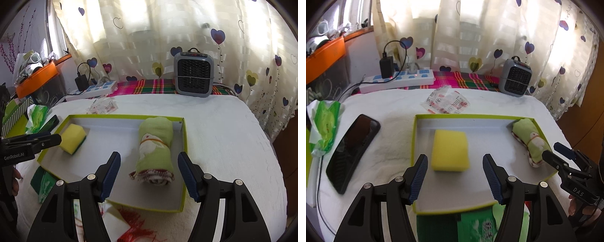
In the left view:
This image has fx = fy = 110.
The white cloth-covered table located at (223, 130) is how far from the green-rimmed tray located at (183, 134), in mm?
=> Around 105 millimeters
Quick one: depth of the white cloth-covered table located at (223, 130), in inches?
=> Around 8.0 inches
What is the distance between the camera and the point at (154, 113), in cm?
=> Around 26.9 centimeters
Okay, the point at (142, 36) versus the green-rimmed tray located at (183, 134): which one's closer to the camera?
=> The green-rimmed tray located at (183, 134)
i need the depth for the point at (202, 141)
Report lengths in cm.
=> Around 19.4 centimeters
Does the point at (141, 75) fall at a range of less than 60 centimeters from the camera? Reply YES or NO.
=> YES
